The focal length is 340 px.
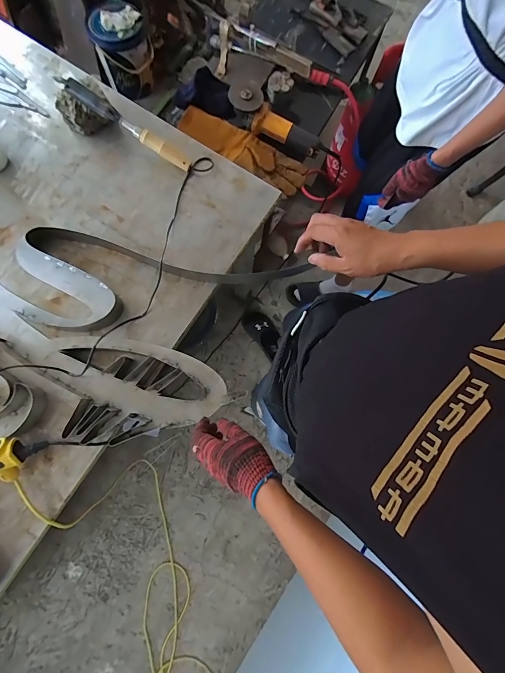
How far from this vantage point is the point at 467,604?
6.93 inches

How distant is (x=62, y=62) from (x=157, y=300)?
657mm

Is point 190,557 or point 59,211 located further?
point 190,557

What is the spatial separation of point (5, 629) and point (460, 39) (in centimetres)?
217.8

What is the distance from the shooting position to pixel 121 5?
1.317m

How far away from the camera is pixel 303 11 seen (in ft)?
3.523

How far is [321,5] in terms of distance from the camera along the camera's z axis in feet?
3.451

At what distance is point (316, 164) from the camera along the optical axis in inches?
59.19

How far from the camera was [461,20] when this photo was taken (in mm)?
627

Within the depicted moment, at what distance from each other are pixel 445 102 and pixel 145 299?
737mm

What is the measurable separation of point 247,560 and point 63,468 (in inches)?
37.74

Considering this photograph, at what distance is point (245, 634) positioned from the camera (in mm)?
1295

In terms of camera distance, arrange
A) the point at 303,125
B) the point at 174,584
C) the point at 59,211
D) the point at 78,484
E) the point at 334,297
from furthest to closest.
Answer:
the point at 174,584
the point at 303,125
the point at 59,211
the point at 78,484
the point at 334,297

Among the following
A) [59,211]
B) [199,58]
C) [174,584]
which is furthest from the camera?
[199,58]

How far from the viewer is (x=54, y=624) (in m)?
1.274

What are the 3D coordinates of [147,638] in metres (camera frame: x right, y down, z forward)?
(-0.390, 1.122, 1.285)

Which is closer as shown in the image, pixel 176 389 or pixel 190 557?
pixel 176 389

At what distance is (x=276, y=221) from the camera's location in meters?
1.453

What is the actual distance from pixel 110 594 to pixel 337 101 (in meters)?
1.912

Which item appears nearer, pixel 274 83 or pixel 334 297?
pixel 334 297

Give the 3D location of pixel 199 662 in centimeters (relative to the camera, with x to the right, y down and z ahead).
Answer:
(-19.7, 120.3, 127.6)

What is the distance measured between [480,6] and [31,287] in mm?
987

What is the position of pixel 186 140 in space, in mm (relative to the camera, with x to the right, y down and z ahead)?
(-158, -469, 812)
